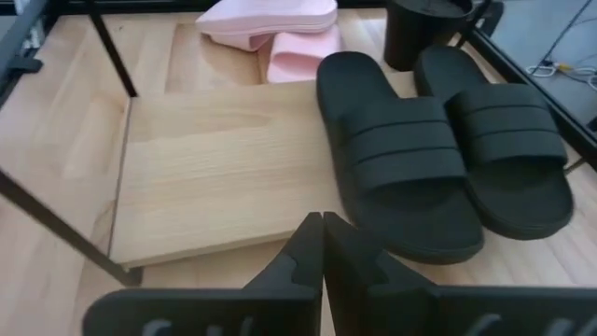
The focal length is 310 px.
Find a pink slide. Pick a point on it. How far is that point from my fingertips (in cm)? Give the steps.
Where the fingertips would meet: pixel (326, 222), depth ≈ 10.9 cm
Pink slide: pixel (299, 49), depth ≈ 40.3 cm
Forward = object depth - fingertip depth = 40.3 - 10.9 = 29.4 cm
Right of the fingertips ≈ -0.7 cm
Down from the fingertips ≈ -17.9 cm
Total distance = √(forward² + right² + down²) = √(29.4² + (-0.7)² + (-17.9)²) = 34.4 cm
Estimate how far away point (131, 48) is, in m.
0.477
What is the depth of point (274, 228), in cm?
24.0
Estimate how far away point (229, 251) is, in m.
0.277
